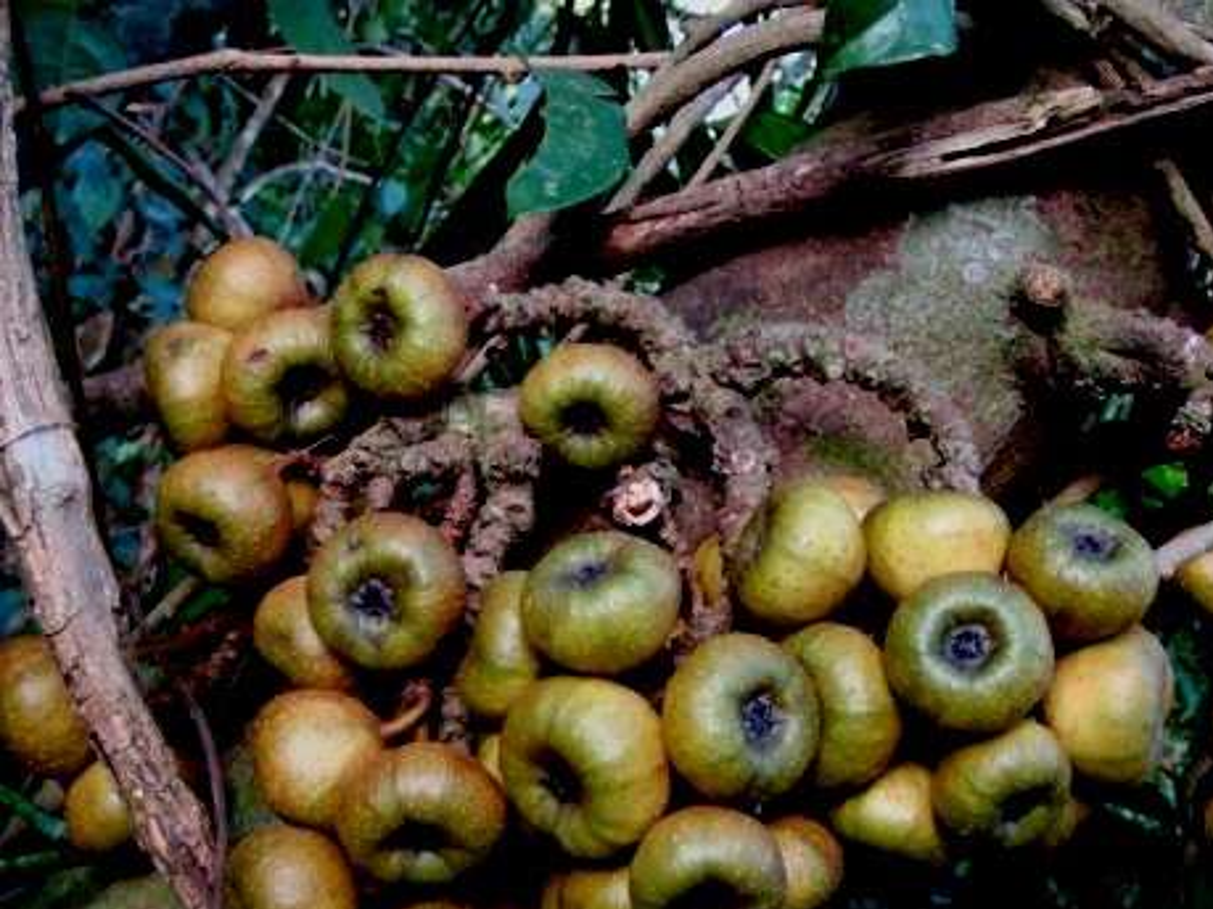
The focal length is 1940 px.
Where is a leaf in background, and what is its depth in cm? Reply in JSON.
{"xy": [572, 146], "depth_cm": 49.0}
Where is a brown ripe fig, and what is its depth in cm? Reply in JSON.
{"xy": [585, 764], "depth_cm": 42.3}
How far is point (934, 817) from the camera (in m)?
0.45
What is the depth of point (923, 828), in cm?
45.3
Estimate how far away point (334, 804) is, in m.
0.44
